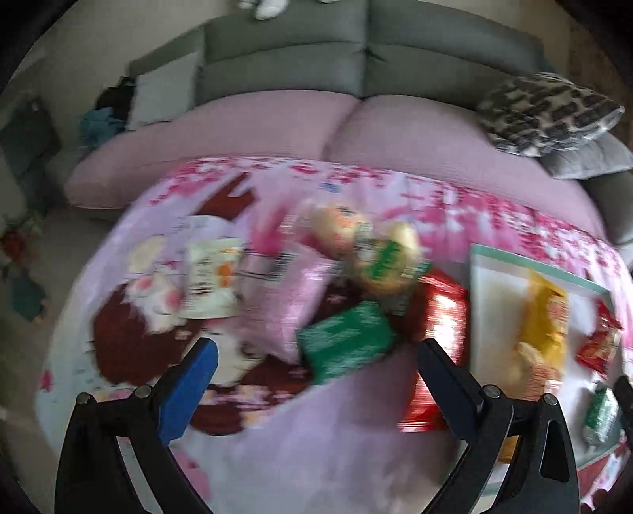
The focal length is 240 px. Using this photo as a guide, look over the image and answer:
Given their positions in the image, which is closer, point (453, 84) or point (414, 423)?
point (414, 423)

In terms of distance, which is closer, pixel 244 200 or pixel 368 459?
pixel 368 459

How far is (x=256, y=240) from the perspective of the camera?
0.865 feet

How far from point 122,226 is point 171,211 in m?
0.107

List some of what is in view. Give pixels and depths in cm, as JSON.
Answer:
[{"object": "tray", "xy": [498, 284], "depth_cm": 20.8}, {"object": "long red packet", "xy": [450, 323], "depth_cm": 16.5}, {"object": "pink packet", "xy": [292, 300], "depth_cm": 18.8}, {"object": "green packet", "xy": [343, 344], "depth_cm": 17.2}, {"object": "white packet", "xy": [210, 281], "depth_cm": 22.1}]

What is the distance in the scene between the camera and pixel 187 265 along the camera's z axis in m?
0.234

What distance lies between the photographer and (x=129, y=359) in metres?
0.188

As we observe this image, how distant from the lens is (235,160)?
39.0 centimetres

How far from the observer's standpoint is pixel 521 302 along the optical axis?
0.193m

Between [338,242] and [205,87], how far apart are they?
113.8cm

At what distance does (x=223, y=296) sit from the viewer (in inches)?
8.36

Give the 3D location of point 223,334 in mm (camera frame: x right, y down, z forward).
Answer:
(-85, 58, 209)

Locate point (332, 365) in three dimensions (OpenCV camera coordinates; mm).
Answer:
(12, 66, 163)

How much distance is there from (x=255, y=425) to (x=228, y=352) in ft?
0.229

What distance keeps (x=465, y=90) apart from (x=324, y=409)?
964 mm

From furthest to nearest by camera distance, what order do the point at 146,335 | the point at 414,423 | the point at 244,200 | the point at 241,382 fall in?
1. the point at 244,200
2. the point at 146,335
3. the point at 241,382
4. the point at 414,423

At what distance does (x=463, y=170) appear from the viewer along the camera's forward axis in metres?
0.339

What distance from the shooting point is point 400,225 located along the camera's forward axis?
0.220 m
